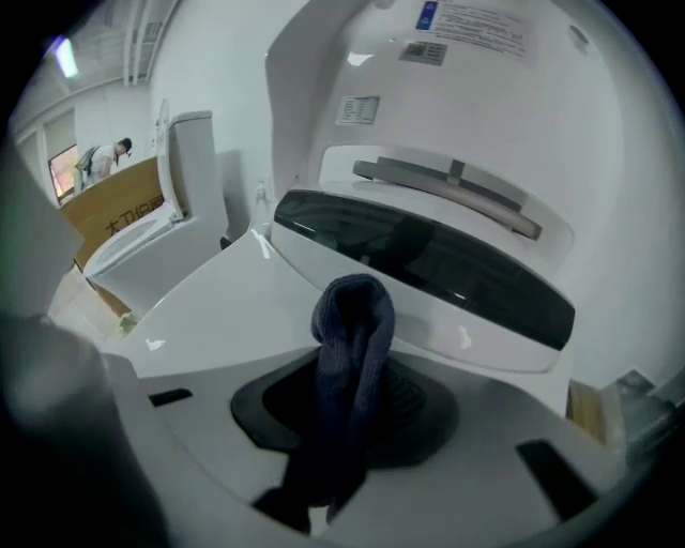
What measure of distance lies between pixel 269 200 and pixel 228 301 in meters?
0.487

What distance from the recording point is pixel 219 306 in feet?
0.408

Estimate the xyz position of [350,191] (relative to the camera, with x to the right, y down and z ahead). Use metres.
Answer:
(0.005, -0.082, 0.157)

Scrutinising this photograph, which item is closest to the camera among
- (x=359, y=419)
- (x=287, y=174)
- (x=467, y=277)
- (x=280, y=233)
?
(x=359, y=419)

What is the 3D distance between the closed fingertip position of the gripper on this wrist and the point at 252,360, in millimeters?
71

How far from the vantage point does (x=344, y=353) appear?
0.087 m

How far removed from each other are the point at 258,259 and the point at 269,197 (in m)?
0.449

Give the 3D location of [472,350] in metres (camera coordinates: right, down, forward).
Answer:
(0.086, 0.055, 0.086)

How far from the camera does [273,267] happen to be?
150 millimetres

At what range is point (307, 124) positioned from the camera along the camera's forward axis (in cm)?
17.1

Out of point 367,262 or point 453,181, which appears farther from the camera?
point 453,181

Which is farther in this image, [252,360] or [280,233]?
[280,233]

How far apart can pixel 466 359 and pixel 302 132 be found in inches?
11.75

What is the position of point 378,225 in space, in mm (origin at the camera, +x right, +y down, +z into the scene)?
(25, -34, 118)

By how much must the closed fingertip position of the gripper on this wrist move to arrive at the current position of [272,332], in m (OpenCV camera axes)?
(-0.052, -0.003, 0.011)

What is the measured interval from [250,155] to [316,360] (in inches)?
25.71

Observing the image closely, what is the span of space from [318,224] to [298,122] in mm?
163

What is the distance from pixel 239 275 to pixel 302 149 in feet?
0.606

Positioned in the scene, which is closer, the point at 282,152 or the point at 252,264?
the point at 252,264

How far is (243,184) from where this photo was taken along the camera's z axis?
53.0cm

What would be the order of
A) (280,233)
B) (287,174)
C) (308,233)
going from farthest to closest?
1. (287,174)
2. (280,233)
3. (308,233)

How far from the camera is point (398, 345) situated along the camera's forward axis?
11.0cm

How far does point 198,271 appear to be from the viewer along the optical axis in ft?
0.469

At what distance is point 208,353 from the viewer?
3.98 inches

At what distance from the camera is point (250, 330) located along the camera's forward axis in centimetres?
11.8

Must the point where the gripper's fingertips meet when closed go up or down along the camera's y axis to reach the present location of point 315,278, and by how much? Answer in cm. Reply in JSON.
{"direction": "up", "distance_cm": 4.6}

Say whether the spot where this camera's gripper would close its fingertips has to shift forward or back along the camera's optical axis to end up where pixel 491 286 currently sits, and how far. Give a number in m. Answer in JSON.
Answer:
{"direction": "back", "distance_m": 0.021}
